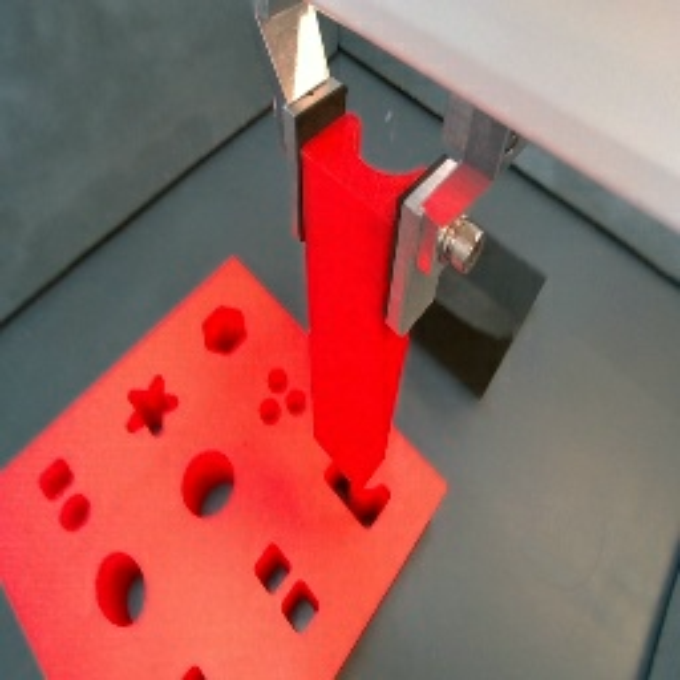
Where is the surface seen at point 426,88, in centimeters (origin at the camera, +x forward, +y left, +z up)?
(53.2, -12.1, 24.5)

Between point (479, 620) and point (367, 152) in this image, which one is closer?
point (479, 620)

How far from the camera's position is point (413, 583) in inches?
12.00

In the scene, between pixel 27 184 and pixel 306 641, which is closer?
pixel 306 641

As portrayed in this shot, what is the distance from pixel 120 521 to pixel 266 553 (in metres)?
0.097

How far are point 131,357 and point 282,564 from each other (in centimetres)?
16.5

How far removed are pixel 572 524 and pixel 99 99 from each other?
20.58 inches

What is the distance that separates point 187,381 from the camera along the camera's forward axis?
313 mm

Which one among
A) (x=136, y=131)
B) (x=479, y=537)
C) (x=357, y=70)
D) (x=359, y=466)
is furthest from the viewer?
(x=357, y=70)

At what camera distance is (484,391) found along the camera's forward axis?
36.1 centimetres

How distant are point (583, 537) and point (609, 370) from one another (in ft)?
0.430

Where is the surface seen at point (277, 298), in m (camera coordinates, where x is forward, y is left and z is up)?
(0.408, 0.053, 0.032)

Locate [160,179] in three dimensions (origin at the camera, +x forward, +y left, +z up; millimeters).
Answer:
(456, 189, 135)

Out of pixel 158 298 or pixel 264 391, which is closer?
pixel 264 391

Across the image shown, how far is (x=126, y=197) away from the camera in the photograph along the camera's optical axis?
1.433 ft

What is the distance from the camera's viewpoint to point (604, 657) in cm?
28.7

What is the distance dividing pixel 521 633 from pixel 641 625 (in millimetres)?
88

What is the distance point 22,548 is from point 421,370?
0.312 metres

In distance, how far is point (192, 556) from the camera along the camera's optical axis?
26.2cm

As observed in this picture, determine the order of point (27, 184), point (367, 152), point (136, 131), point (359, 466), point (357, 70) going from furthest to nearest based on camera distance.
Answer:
point (357, 70)
point (367, 152)
point (136, 131)
point (27, 184)
point (359, 466)

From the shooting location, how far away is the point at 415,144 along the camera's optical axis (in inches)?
20.17

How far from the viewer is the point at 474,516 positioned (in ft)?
1.070

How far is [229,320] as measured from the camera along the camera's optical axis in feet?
1.159
